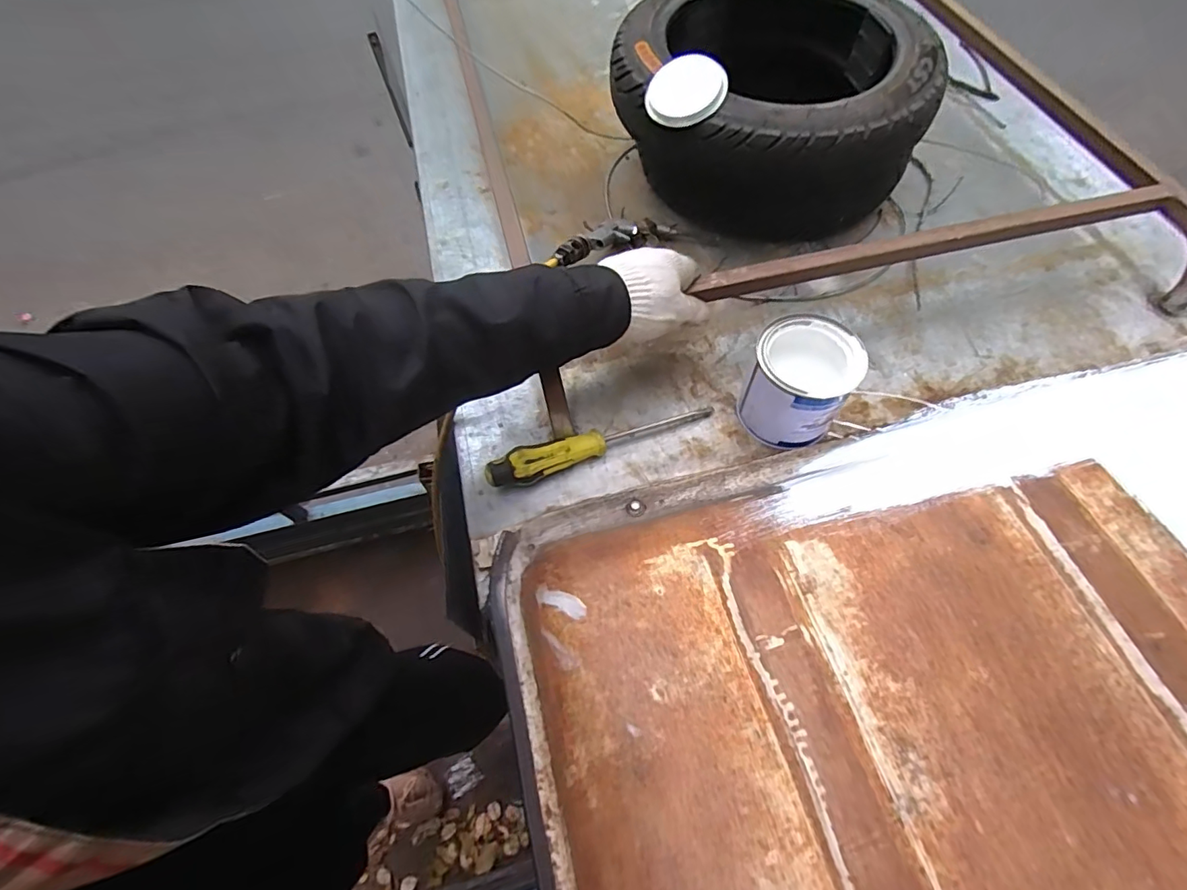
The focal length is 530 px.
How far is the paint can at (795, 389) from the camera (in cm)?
49.1
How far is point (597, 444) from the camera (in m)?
0.49
